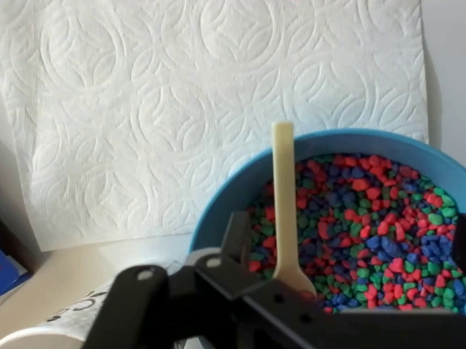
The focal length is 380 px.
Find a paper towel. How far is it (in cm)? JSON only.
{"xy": [178, 103], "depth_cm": 25.1}
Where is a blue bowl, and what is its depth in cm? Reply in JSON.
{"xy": [442, 165], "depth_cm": 18.9}
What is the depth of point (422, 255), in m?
0.22
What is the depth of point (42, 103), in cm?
26.2
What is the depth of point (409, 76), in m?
0.23
